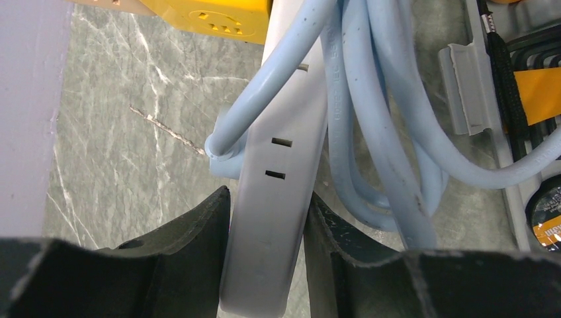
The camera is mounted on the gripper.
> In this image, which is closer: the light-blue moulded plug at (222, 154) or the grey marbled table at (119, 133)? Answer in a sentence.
From the camera's viewpoint, the closer of the light-blue moulded plug at (222, 154) and the grey marbled table at (119, 133) is the light-blue moulded plug.
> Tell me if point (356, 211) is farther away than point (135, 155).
No
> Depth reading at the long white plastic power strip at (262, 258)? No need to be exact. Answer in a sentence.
From where the picture was taken, the long white plastic power strip at (262, 258) is about 115 millimetres away.
